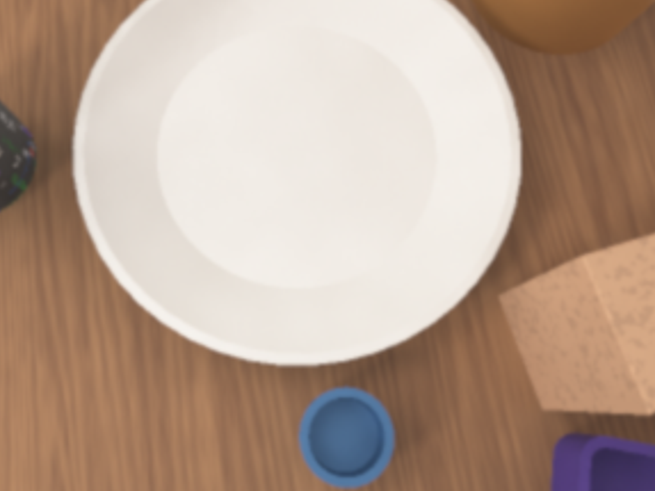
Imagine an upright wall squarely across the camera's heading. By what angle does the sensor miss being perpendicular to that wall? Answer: 13°
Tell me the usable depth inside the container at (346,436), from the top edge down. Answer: 16 millimetres
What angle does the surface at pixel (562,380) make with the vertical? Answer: 0°
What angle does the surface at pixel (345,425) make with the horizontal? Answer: 0°
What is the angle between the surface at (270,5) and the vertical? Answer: 62°
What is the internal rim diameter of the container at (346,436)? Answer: 29 millimetres
